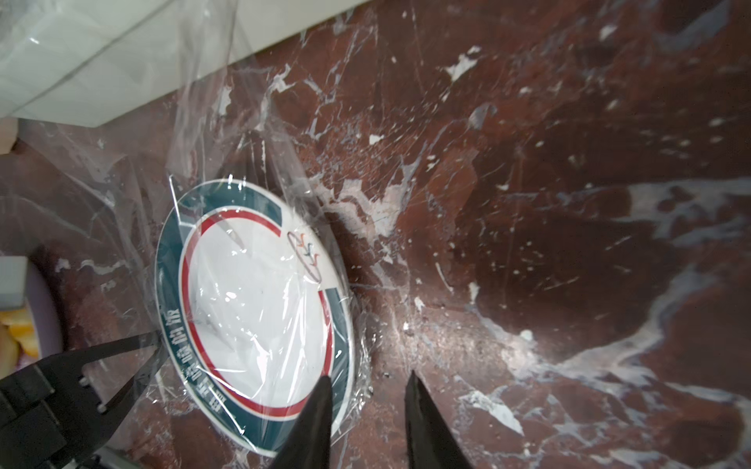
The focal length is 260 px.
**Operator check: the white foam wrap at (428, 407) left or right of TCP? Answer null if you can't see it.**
null

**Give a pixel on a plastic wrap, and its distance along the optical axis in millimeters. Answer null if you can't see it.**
(259, 309), 188 mm

